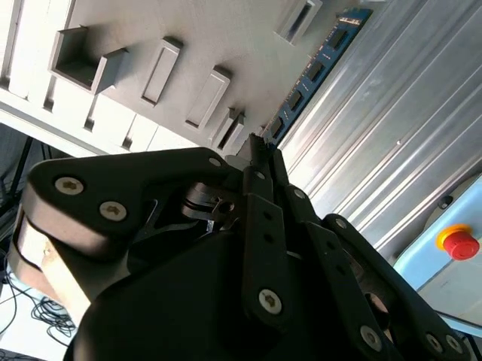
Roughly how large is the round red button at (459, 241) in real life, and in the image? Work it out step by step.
Actual size ≈ 2.9 cm
Endpoints: (453, 233), (470, 257)
Apparent size = sqrt((470 - 453)^2 + (257 - 233)^2) = 29 px
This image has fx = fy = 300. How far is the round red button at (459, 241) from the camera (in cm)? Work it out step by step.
Distance from the camera = focal length * actual size / apparent size = 300 * 2.9 / 29 = 30.0 cm
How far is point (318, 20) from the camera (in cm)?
23.9
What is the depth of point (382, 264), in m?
0.106
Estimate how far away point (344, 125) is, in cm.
29.1
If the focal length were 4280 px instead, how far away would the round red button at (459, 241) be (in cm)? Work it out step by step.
Distance from the camera = focal length * actual size / apparent size = 4280 * 2.9 / 29 = 428.0 cm
